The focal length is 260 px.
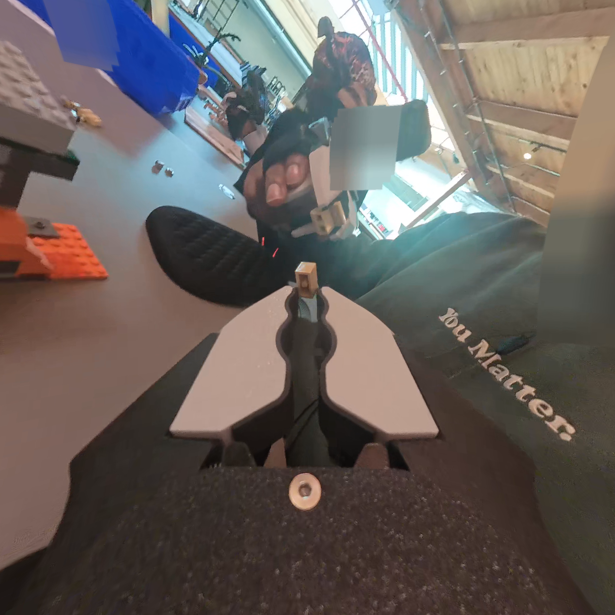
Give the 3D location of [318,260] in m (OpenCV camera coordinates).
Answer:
(0.017, -0.072, 0.407)

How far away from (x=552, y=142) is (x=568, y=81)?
0.744 metres

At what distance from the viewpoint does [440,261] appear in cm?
30.9

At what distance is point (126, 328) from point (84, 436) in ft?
0.236

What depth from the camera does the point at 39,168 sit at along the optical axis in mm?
127

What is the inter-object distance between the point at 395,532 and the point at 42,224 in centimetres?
24.7

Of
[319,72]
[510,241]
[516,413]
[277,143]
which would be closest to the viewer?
[516,413]

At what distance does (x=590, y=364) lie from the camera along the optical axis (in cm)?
18.1

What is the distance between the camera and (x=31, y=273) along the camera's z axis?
0.158 m

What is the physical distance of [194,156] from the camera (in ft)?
1.592

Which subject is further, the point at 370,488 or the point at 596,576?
the point at 596,576

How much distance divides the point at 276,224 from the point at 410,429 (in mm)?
232

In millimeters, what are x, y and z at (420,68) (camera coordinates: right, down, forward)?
(1708, -3628, 4012)

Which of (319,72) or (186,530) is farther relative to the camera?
(319,72)

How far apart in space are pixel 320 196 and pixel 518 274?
0.684 ft

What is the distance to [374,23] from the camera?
14.338 feet

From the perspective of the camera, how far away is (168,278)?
237 millimetres

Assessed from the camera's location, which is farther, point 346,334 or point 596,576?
point 596,576

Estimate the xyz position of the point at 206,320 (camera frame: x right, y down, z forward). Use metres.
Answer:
(-0.091, 0.011, 0.239)

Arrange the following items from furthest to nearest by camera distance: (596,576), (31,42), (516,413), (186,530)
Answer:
1. (31,42)
2. (516,413)
3. (596,576)
4. (186,530)

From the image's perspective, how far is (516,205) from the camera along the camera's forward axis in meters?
4.947

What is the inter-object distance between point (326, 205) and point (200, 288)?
14.1cm

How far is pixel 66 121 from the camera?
10.8 centimetres
